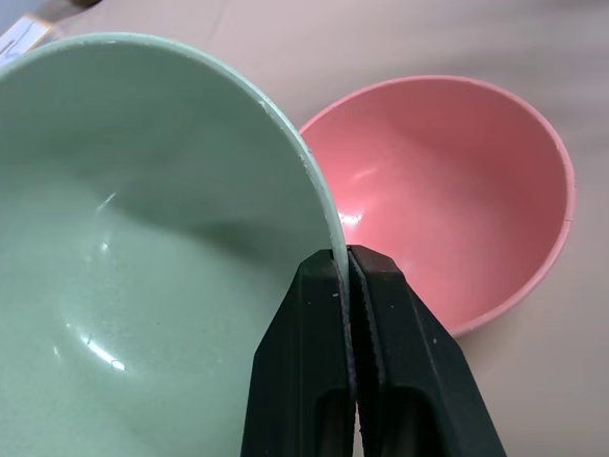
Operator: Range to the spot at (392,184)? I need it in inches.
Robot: Maybe 9.4 inches.
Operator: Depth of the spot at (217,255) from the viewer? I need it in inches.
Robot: Roughly 5.3 inches.
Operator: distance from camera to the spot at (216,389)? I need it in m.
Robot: It's about 0.131 meters away.
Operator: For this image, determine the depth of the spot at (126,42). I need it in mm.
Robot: Roughly 89 millimeters from the viewpoint.
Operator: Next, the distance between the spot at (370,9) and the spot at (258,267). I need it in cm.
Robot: Looks like 28.9 centimeters.
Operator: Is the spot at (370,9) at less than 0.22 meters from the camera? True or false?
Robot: false
